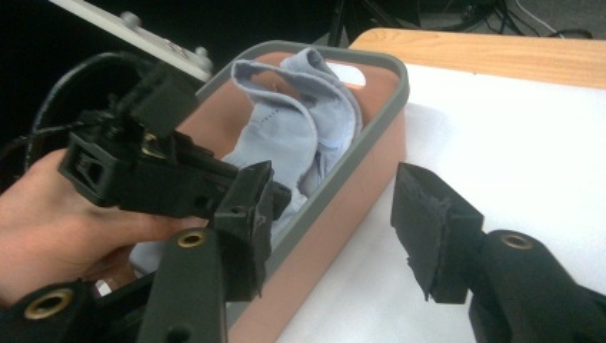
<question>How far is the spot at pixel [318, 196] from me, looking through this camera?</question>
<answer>18.2 cm, roughly.</answer>
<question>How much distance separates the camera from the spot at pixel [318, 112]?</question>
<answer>The depth is 30.0 cm.</answer>
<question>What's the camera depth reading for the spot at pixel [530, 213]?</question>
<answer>Close to 21.7 cm.</answer>
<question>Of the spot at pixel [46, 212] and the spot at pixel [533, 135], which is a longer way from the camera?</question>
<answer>The spot at pixel [533, 135] is further away.</answer>
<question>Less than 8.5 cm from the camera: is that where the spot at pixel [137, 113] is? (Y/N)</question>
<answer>N</answer>
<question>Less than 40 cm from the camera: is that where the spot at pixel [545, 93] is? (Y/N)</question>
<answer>Y</answer>
